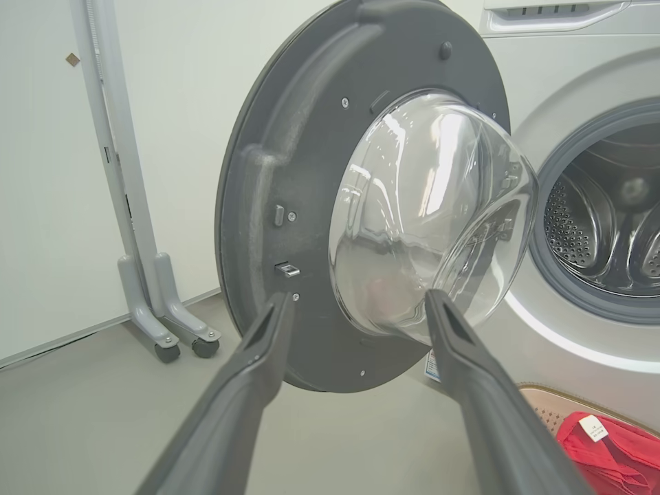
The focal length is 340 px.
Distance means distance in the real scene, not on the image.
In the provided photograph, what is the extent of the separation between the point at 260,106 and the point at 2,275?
70.4 centimetres

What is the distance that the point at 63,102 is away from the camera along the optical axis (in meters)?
0.616

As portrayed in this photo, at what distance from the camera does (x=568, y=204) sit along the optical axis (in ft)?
2.466

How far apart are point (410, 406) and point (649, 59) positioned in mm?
637

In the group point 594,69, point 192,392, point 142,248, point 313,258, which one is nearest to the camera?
point 313,258

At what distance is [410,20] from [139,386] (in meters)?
0.658

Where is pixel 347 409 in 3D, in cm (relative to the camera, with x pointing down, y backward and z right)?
(29.3, -58.7, 3.3)

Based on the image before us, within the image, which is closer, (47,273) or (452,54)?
(452,54)

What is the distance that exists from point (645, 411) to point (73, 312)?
3.578 ft

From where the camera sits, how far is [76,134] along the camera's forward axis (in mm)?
645

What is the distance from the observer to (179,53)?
2.295ft

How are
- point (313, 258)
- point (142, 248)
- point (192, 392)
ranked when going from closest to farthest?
point (313, 258) → point (192, 392) → point (142, 248)

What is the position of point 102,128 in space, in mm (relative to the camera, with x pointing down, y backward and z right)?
(-227, -670, -434)

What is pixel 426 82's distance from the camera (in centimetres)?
31.2

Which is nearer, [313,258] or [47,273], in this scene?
[313,258]

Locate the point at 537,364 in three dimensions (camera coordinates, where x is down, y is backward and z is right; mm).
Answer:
(212, -562, 376)

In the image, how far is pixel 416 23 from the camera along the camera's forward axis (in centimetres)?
27.9

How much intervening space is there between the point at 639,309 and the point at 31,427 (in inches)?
36.78

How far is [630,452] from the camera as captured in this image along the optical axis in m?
0.400

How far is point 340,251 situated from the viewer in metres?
0.303

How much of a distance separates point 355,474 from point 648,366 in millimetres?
483

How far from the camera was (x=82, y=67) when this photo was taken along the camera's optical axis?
2.022ft

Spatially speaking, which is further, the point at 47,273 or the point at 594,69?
the point at 47,273
